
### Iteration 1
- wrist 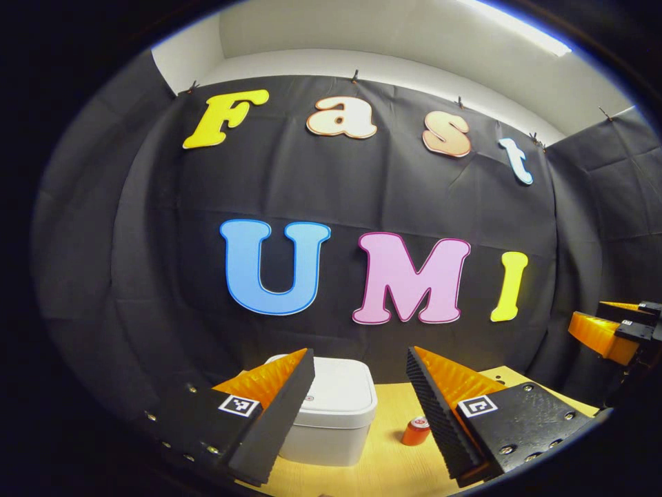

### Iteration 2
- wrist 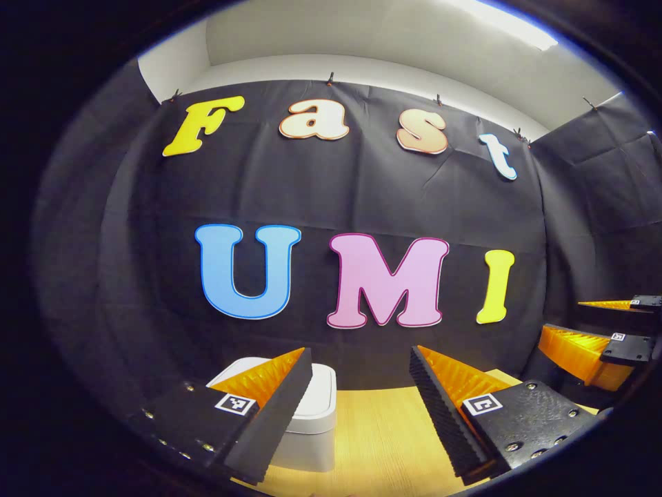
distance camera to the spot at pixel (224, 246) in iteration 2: 60 cm
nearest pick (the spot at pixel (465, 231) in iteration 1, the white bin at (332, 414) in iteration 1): the white bin at (332, 414) in iteration 1
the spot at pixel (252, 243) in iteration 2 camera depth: 61 cm
